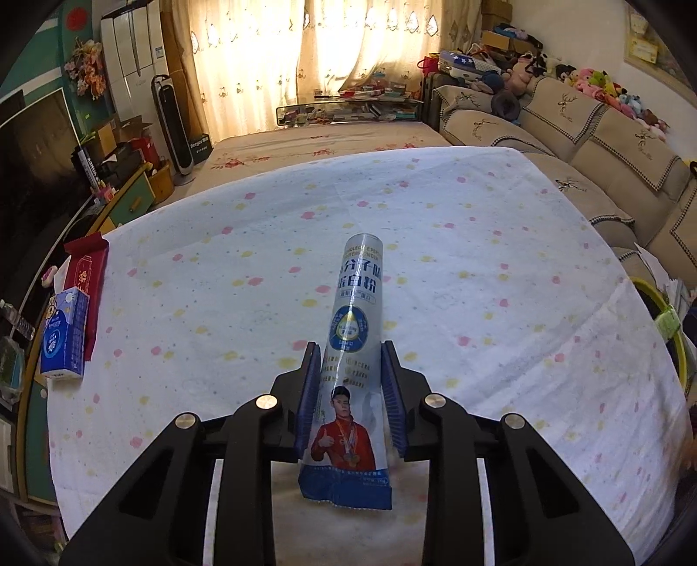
Query: Where in the image do you see the dotted tablecloth, and how far from the camera (in m)?
Result: x=479, y=270, 0.186 m
Query: How far is the silver protein powder packet at x=355, y=343 from the spot at x=310, y=267, in m? Number only.
Result: 0.094
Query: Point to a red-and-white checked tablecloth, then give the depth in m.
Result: red-and-white checked tablecloth not visible
